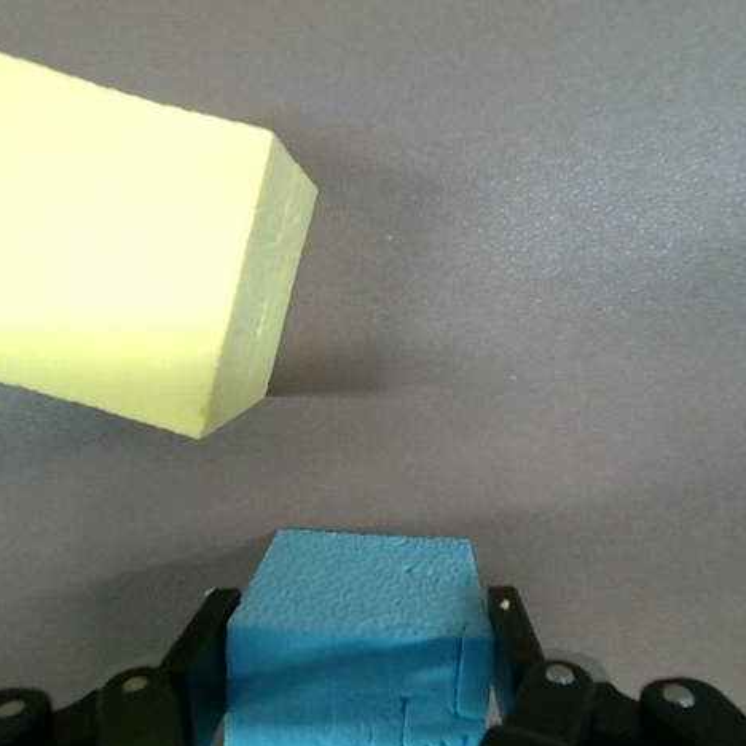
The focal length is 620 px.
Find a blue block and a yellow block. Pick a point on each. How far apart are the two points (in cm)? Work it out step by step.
Blue block: at (361, 641), depth ~ 13.2 cm
Yellow block: at (123, 247), depth ~ 12.3 cm
Offset across the image ~ 9.5 cm
Depth offset = 13.2 - 12.3 = 0.9 cm
Distance = sqrt(offset across the image**2 + depth offset**2) = sqrt(9.5**2 + 0.9**2) = 9.5 cm
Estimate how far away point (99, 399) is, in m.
0.13
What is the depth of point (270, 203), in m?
0.13
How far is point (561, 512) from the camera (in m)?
0.19
